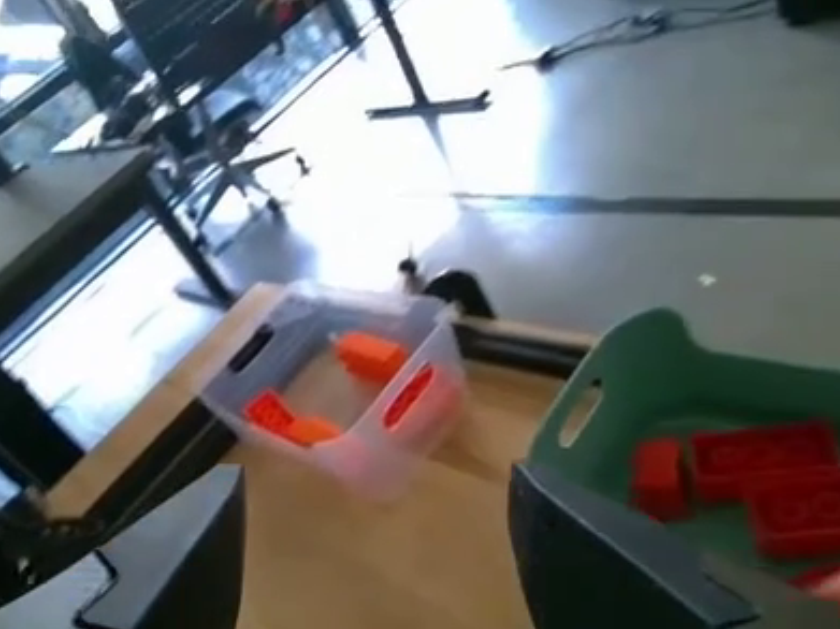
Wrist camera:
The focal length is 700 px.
How far is the red block at x=836, y=512 beyond where the jaws currently end, along the gripper axis? Roughly is fine. Reply in plain English. Roughly 0.19 metres ahead of the tips.
hmm, the red block at x=836, y=512... left of my hand or right? Reply in plain English. From what I can see, right.
on the wrist cam picture how far up or down is the red block at x=836, y=512 from where the fingers aim
Roughly is fine. Reply in plain English. Estimate: 0.12 metres down.
